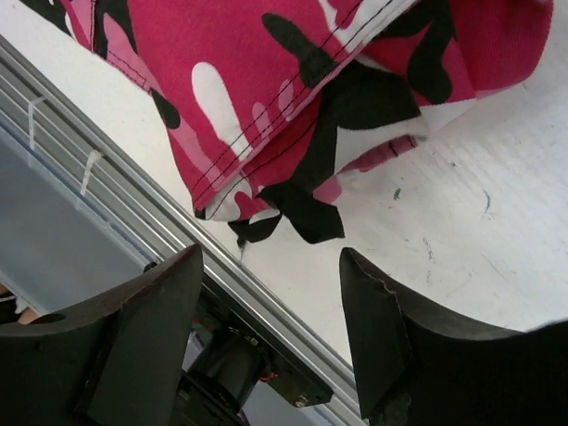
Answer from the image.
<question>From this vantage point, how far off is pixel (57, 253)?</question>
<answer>49.9 centimeters</answer>
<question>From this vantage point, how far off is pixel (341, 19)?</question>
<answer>10.7 centimeters</answer>
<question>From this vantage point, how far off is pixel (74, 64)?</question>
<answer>26.7 centimeters</answer>
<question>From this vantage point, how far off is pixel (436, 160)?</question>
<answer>18.3 centimeters</answer>
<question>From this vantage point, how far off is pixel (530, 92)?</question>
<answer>14.9 centimeters</answer>
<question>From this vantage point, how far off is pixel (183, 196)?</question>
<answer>29.7 centimeters</answer>
